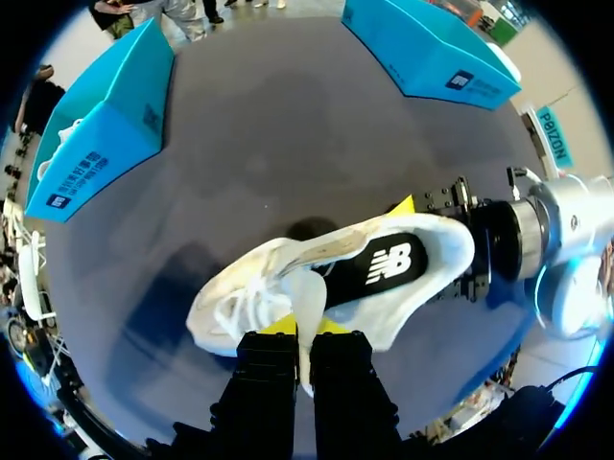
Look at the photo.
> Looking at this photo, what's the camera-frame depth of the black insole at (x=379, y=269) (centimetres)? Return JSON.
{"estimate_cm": 19.8}
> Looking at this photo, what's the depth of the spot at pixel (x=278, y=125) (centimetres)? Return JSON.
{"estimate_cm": 24.5}
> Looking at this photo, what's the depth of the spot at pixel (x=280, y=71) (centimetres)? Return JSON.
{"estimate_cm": 25.3}
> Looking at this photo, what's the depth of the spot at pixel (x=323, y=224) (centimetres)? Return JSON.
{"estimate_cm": 23.8}
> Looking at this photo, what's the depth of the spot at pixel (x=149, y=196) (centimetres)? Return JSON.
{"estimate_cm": 22.7}
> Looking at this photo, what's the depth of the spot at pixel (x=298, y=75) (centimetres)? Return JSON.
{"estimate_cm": 25.4}
